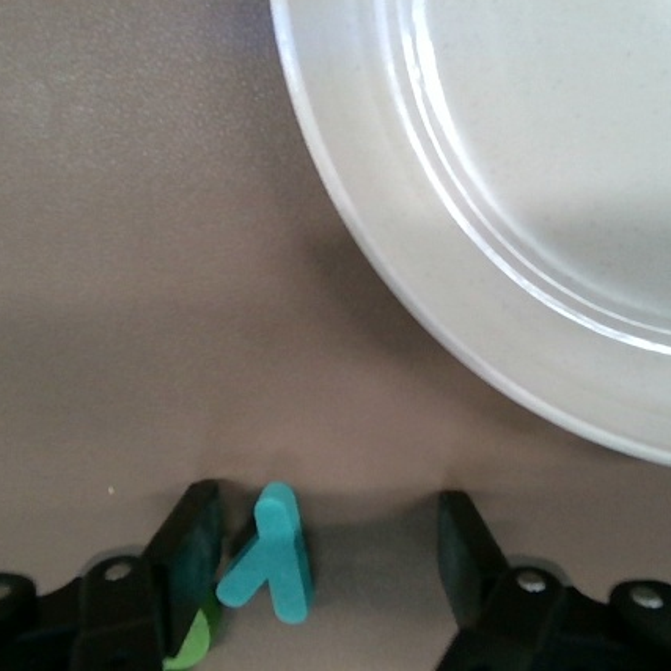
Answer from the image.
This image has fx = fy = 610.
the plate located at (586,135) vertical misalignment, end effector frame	3.8in up
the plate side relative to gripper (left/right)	right
